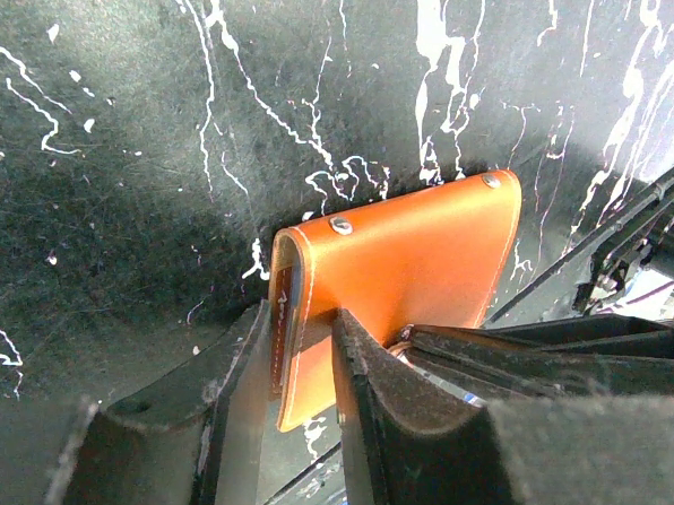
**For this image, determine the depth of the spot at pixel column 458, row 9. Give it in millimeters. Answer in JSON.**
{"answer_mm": 140}

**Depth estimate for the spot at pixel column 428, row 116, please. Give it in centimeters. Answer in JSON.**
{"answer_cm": 15.6}

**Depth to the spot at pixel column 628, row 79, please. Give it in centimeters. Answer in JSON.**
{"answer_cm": 24.1}

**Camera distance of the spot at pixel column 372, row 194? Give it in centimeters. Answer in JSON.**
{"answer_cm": 15.6}

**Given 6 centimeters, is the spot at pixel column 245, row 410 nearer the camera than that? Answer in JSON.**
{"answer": false}

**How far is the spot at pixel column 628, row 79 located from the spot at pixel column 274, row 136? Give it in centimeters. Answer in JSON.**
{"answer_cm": 20.4}

